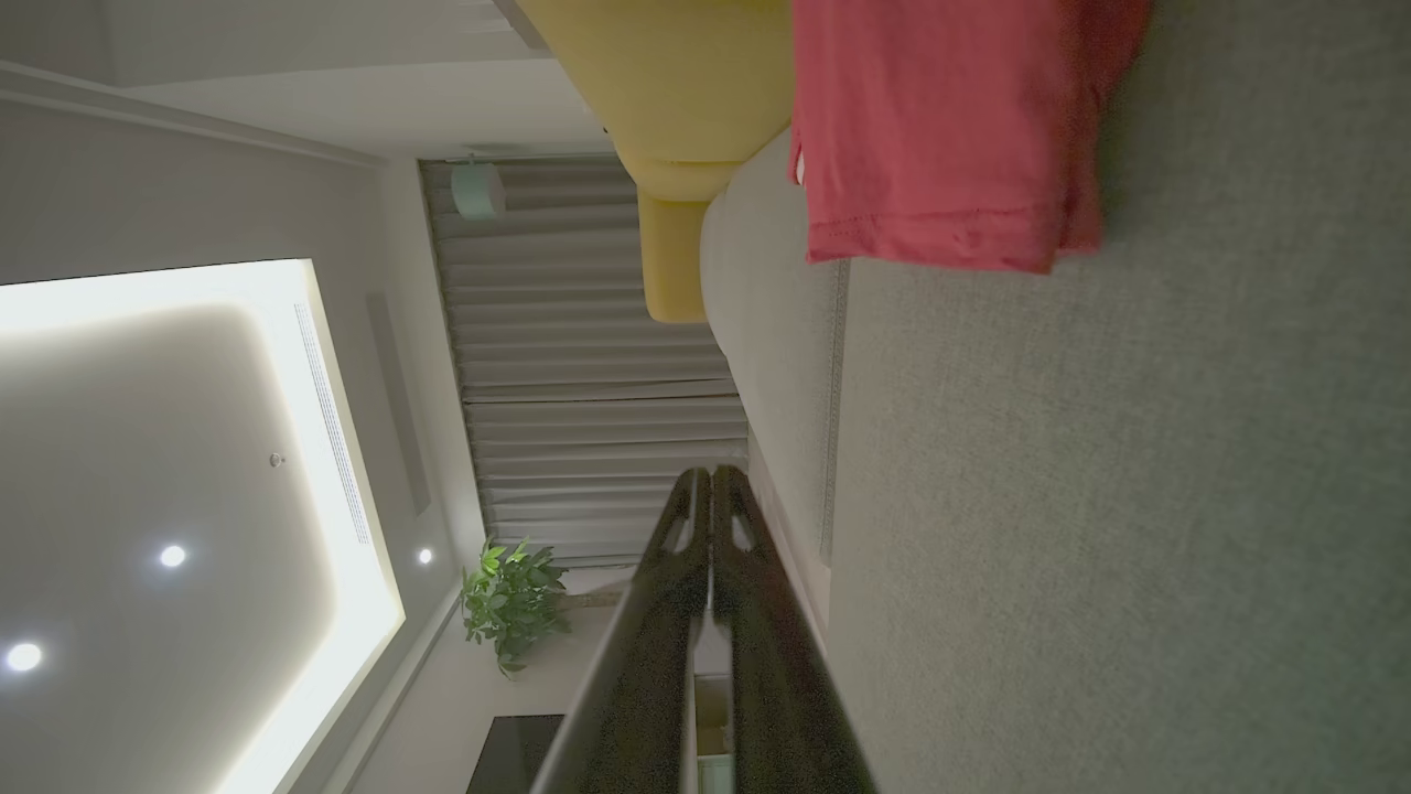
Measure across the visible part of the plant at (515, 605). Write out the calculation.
Real size ≈ 59.3 cm
Edge pixels: (462, 612), (558, 601)
Size in pixels = √((558 − 462)² + (612 − 601)²) = 97 px
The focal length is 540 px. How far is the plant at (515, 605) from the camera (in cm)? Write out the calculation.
Distance from the camera = focal length × real size ÷ size in pixels = 540 × 59.3 ÷ 97 = 330.1 cm
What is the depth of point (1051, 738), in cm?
16.3
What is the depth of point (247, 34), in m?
1.45
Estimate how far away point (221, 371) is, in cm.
233.7
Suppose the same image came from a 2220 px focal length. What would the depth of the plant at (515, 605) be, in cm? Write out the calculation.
Distance from the camera = focal length × real size ÷ size in pixels = 2220 × 59.3 ÷ 97 = 1357.2 cm
